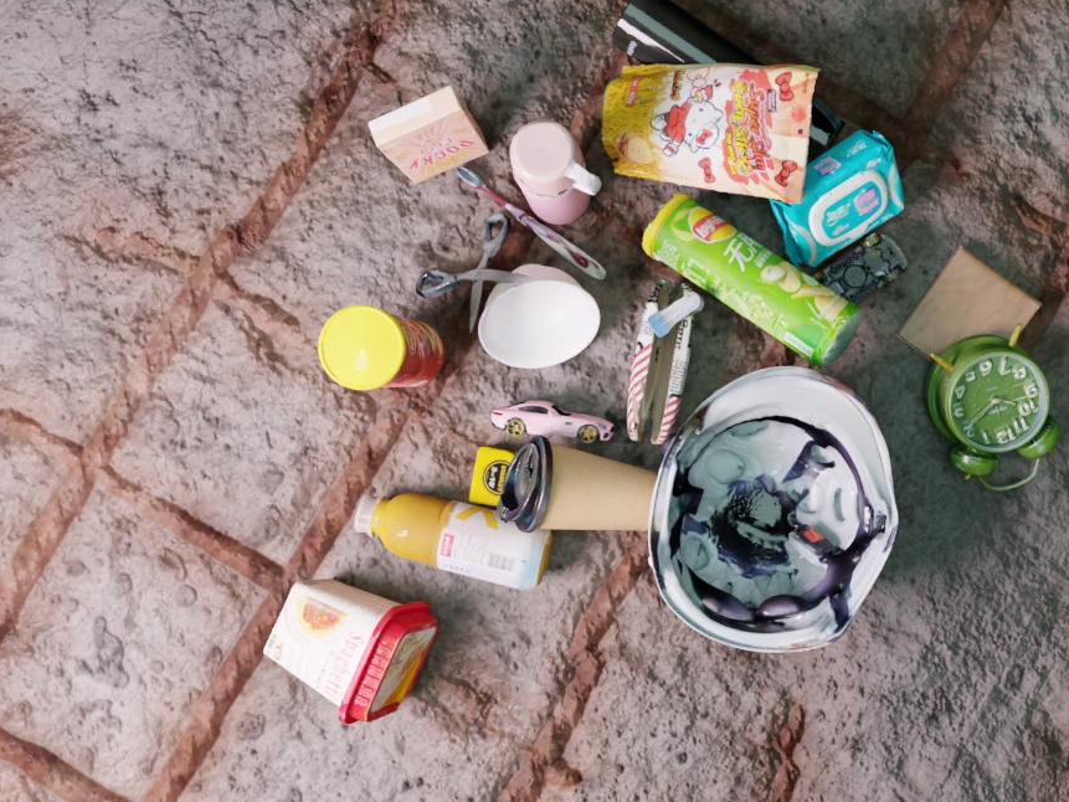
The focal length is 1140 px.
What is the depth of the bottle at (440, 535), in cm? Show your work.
Opposite edges: (353, 513), (547, 563)
True span across the line of sight ≈ 19.6 cm
Span in pixels = sqrt((547 - 353)^2 + (563 - 513)^2) = 200 px
Distance from the camera = focal length * true span / span in pixels = 1140 * 19.6 / 200 = 111.7 cm
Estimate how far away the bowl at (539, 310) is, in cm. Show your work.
Opposite edges: (480, 318), (601, 318)
True span across the line of sight ≈ 11.9 cm
Span in pixels = 601 - 480 = 121 px
Distance from the camera = focal length * true span / span in pixels = 1140 * 11.9 / 121 = 112.1 cm
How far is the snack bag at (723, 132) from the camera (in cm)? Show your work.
Opposite edges: (602, 114), (808, 140)
True span across the line of sight ≈ 19.9 cm
Span in pixels = sqrt((808 - 602)^2 + (140 - 114)^2) = 208 px
Distance from the camera = focal length * true span / span in pixels = 1140 * 19.9 / 208 = 109.1 cm
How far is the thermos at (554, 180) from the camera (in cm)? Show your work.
Opposite edges: (522, 126), (579, 216)
True span across the line of sight ≈ 10.0 cm
Span in pixels = sqrt((579 - 522)^2 + (216 - 126)^2) = 107 px
Distance from the camera = focal length * true span / span in pixels = 1140 * 10.0 / 107 = 106.5 cm
